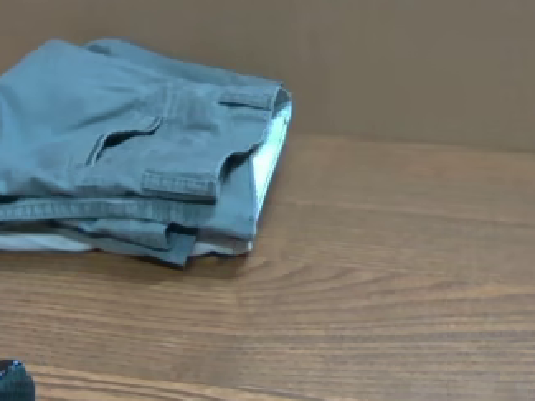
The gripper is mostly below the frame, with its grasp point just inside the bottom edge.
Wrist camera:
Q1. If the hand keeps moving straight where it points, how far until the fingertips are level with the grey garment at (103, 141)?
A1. Approx. 29.9 centimetres

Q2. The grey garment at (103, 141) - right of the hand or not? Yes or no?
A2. No

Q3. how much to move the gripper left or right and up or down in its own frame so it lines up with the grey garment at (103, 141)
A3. 13.7 centimetres left / 5.9 centimetres down

